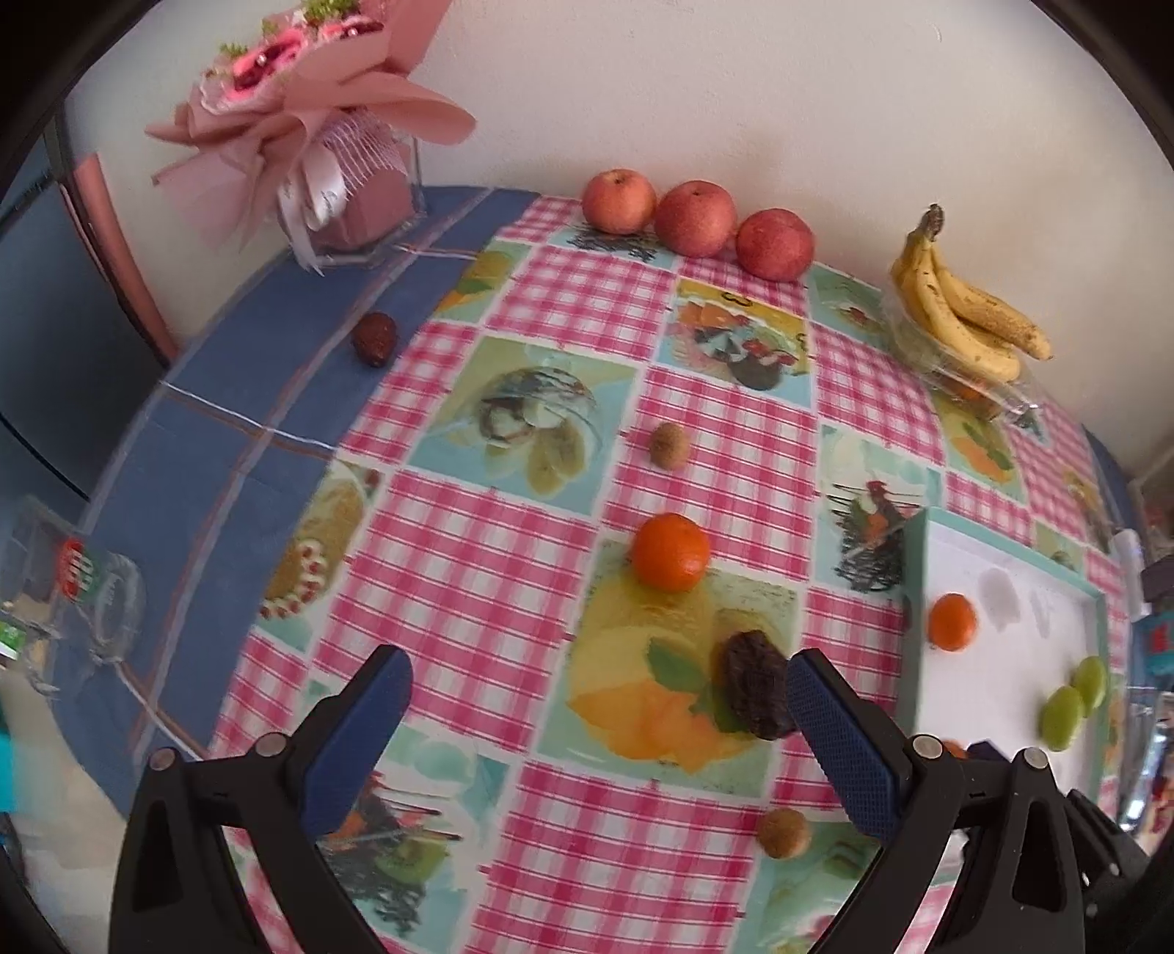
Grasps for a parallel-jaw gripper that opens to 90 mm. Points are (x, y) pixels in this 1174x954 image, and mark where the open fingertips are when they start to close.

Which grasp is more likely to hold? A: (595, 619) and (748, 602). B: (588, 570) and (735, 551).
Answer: B

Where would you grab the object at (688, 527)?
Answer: [[614, 531], [715, 592]]

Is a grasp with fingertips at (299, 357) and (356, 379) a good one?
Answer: No

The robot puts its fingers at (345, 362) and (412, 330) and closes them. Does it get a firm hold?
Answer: Yes

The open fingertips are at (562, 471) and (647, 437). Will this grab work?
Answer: No

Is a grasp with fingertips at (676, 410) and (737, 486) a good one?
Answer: No

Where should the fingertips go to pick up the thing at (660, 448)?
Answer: [[631, 440], [701, 466]]

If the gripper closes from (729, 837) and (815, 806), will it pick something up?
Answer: Yes

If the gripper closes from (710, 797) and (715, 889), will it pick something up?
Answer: No

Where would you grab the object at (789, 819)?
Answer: [[750, 870], [798, 788]]

